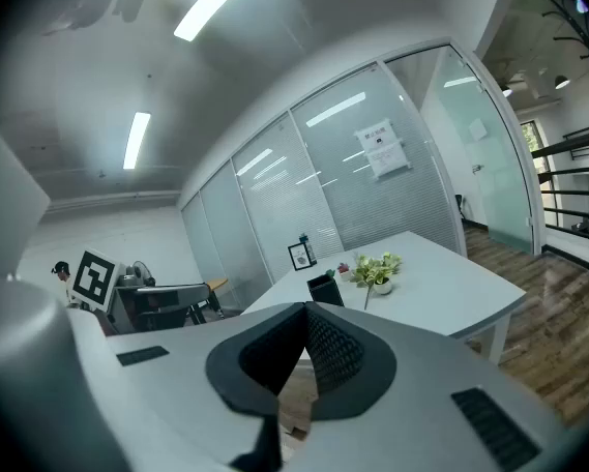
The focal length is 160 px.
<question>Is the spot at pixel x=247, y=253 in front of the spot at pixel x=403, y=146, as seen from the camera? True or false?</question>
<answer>false</answer>
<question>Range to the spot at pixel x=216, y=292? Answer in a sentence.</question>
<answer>The distance from the camera to the spot at pixel x=216, y=292 is 3.10 meters.</answer>
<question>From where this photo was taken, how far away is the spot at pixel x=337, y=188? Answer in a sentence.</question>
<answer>The picture puts the spot at pixel x=337, y=188 at a depth of 1.44 meters.</answer>
